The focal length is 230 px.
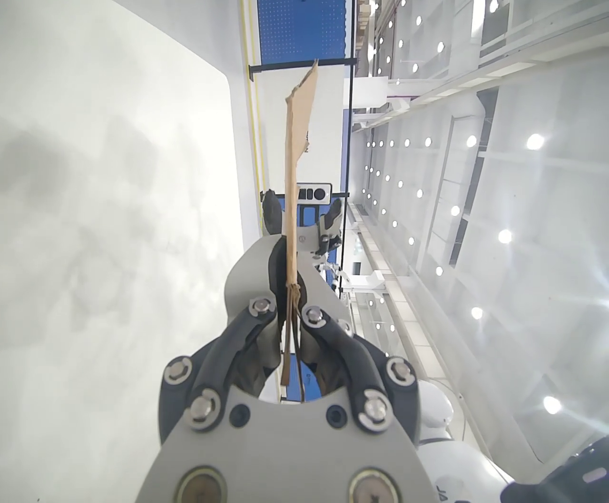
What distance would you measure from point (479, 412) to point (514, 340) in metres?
1.496

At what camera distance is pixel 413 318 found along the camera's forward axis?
5436mm

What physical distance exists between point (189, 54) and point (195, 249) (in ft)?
1.102

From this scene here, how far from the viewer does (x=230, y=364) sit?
7.0 centimetres

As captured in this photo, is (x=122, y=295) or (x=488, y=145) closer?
(x=122, y=295)

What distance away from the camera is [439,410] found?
0.493 m

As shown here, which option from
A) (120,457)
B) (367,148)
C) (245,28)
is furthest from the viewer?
(367,148)

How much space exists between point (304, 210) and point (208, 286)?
0.273m

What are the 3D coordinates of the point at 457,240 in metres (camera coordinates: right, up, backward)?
(3.429, 0.317, -4.586)

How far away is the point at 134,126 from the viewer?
0.878 ft

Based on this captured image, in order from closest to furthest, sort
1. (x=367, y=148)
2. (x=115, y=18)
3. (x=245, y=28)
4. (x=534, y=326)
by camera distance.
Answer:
(x=115, y=18) < (x=245, y=28) < (x=534, y=326) < (x=367, y=148)

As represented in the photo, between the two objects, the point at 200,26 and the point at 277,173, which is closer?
the point at 200,26

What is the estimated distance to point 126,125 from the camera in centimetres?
25.5

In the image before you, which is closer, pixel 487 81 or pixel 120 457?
pixel 120 457

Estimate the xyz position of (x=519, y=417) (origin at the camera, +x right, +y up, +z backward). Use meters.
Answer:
(3.400, -2.408, -3.031)

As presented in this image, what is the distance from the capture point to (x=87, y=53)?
7.67 inches

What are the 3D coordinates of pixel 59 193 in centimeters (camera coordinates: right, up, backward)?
(-20.5, 5.5, -18.8)

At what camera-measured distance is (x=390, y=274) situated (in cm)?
645.3

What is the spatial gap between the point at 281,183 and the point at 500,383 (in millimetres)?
4640

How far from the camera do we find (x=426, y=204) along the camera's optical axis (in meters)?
5.393

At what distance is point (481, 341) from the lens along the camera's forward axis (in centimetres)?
383.6

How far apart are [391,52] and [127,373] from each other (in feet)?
23.767

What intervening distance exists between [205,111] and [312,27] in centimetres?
283.3
